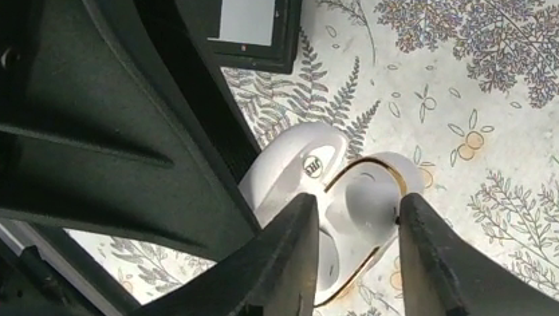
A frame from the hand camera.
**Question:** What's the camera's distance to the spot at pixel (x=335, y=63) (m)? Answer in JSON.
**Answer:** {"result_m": 0.336}

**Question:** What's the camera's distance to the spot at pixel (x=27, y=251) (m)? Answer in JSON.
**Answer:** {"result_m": 0.492}

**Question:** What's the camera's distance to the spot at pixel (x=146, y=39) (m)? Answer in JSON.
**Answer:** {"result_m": 0.150}

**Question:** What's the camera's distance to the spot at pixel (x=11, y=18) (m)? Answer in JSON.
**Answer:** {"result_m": 0.144}

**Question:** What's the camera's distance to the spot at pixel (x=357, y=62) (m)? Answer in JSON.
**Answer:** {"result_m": 0.329}

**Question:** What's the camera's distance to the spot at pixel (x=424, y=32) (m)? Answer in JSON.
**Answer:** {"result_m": 0.307}

